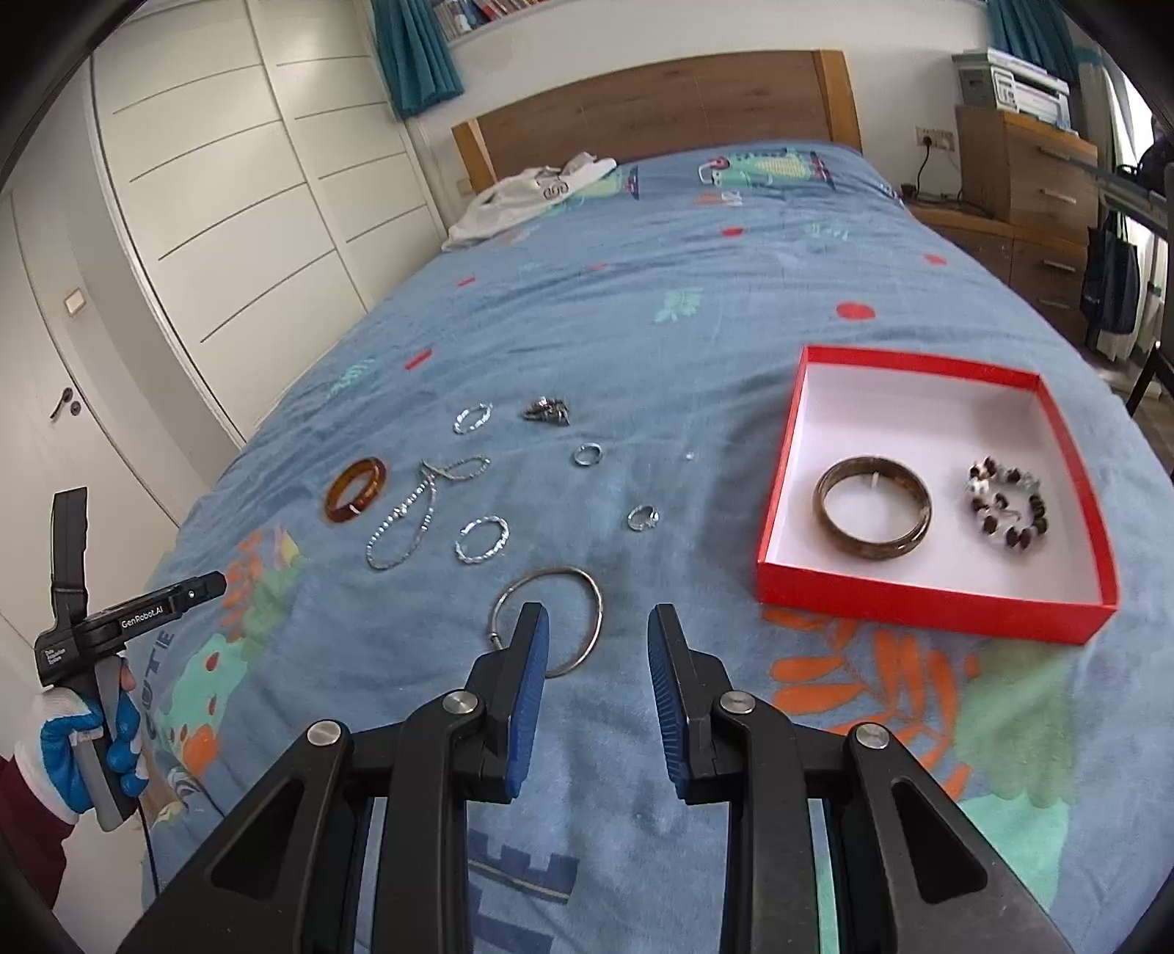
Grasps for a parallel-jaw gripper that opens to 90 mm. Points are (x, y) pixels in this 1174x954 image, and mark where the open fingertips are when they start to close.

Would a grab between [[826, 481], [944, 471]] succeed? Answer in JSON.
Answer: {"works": false, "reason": "finger_hits_object"}

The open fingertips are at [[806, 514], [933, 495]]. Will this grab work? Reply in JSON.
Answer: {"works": true}

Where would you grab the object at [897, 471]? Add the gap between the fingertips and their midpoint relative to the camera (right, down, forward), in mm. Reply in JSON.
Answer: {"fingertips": [[817, 470], [936, 541]], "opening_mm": 89, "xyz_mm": [163, 2, 230]}

